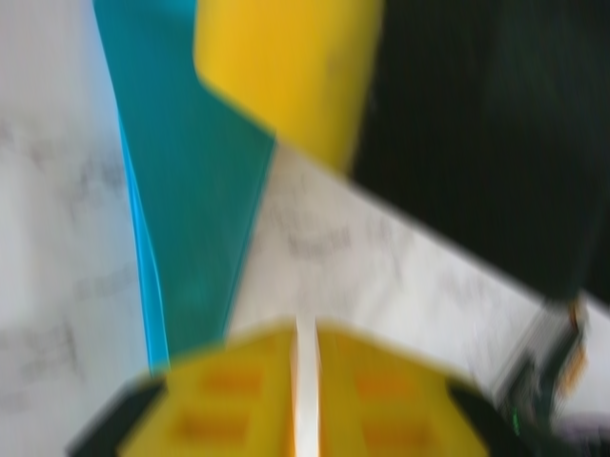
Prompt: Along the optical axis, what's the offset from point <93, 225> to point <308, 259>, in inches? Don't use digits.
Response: two inches

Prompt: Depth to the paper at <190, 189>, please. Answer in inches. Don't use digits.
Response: three inches

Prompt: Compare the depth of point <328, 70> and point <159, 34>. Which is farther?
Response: point <159, 34>

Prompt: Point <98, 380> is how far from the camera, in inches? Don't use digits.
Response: three inches

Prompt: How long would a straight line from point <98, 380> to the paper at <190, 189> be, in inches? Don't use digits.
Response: two inches

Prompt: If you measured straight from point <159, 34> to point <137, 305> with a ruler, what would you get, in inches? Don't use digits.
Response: two inches

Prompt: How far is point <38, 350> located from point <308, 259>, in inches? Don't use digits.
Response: three inches

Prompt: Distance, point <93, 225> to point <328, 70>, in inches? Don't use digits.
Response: two inches

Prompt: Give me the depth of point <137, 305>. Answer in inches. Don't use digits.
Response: three inches

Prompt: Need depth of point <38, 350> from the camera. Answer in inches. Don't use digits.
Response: three inches

